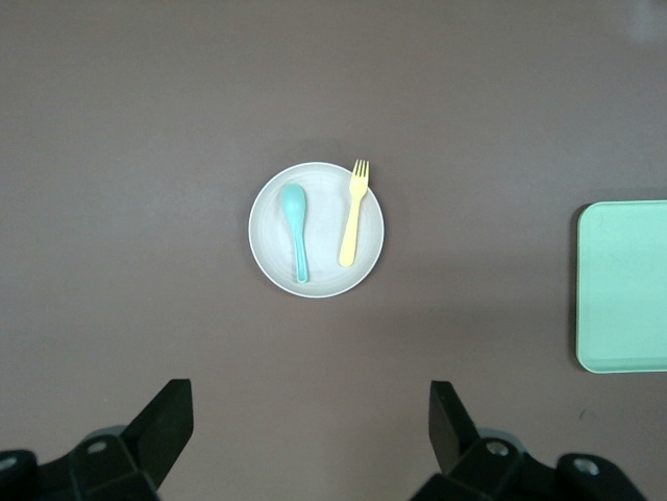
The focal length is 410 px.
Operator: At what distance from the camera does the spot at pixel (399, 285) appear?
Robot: The depth is 622 mm.
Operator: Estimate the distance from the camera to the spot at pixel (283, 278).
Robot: Around 611 mm.
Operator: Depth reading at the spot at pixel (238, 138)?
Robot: It's 604 mm away.
